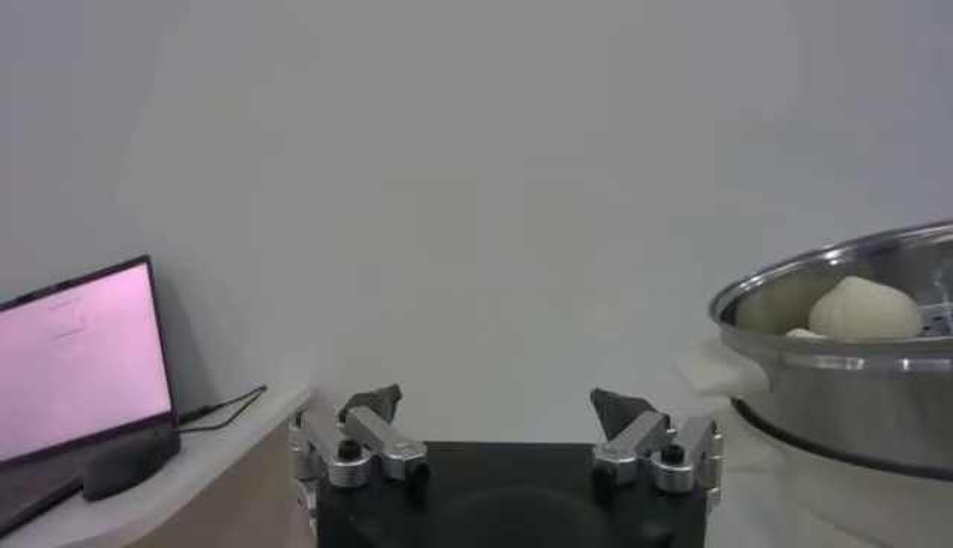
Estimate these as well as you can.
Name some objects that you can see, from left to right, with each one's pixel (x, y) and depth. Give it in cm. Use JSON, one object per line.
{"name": "laptop", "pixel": [84, 371], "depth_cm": 68.3}
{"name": "black computer mouse", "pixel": [121, 468], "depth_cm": 46.6}
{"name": "white steamed bun", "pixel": [856, 307], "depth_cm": 40.8}
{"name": "metal steamer pot", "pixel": [888, 407], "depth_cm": 24.6}

